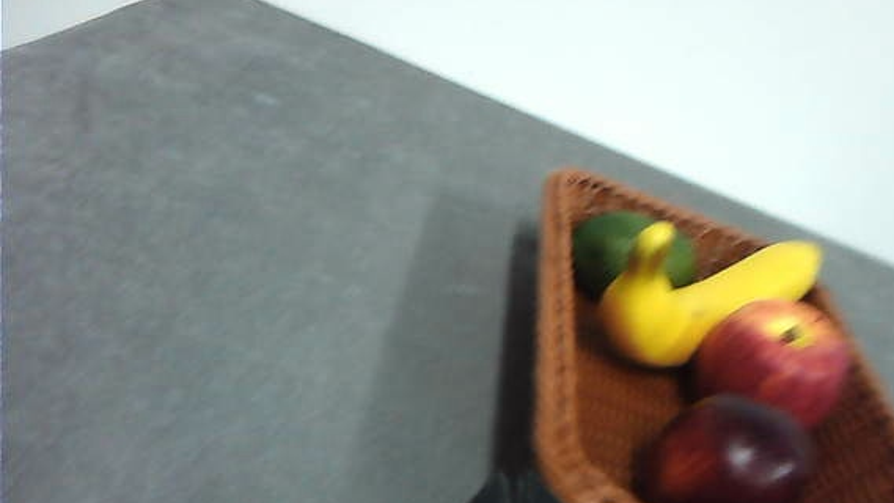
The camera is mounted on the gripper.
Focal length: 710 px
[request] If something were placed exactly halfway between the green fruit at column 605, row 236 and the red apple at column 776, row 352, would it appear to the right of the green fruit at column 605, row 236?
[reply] Yes.
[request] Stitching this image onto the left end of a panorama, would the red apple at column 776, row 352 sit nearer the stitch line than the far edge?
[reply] Yes.
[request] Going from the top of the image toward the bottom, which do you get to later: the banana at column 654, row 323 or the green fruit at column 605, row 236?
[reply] The banana.
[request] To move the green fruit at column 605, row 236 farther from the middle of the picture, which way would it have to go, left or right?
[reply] Right.
